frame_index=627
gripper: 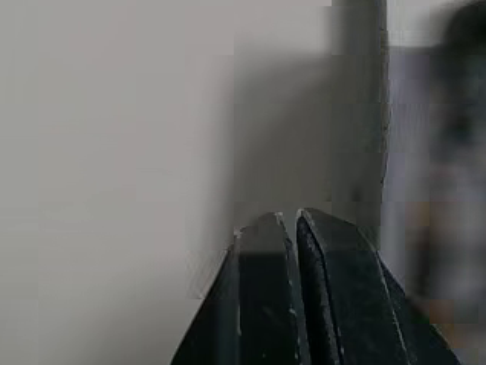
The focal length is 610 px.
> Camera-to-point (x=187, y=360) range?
64 mm
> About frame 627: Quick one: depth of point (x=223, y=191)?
155 mm
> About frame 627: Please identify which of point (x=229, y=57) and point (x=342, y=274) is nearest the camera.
point (x=342, y=274)
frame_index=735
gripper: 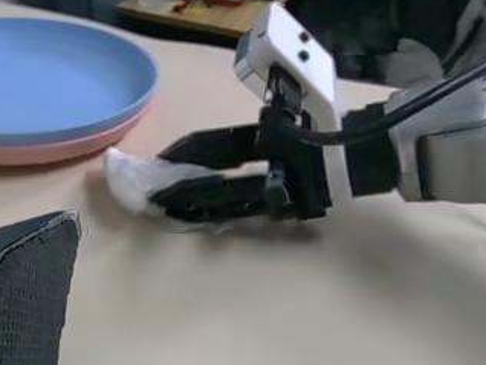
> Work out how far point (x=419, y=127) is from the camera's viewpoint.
310 mm
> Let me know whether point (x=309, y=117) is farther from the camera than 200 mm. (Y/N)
Y
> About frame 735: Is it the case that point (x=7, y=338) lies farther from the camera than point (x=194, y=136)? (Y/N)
N
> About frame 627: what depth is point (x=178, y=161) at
161 mm
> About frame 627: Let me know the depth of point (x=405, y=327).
66 mm
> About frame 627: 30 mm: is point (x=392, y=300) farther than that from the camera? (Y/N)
Y
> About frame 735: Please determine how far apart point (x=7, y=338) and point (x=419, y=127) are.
270 mm
